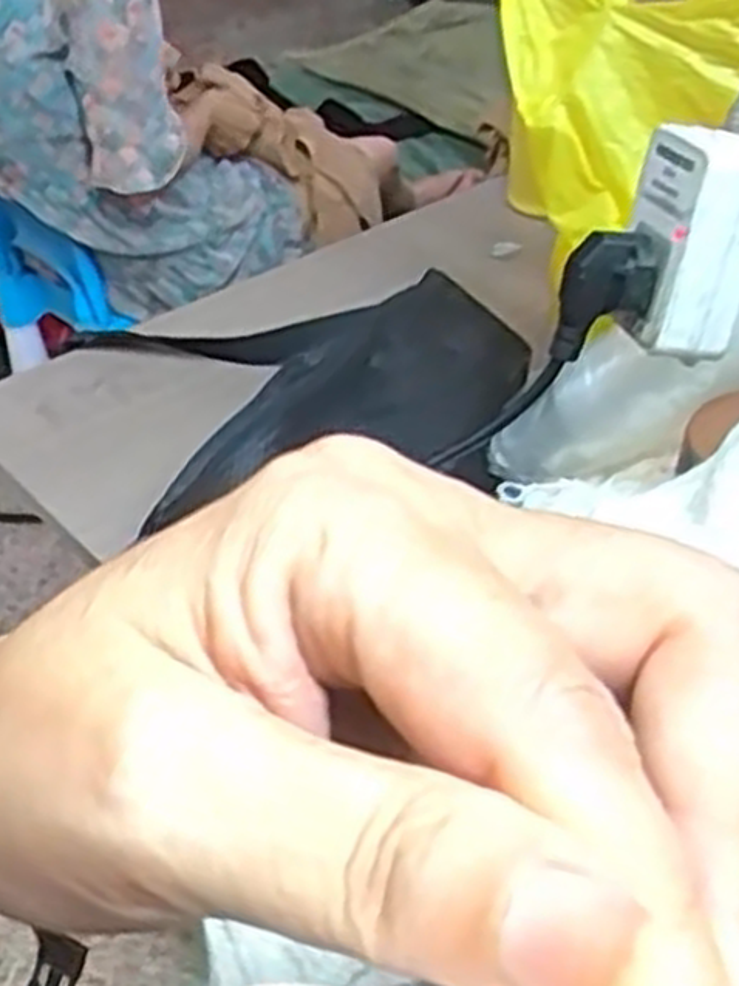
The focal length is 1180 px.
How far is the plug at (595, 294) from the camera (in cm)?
51.1
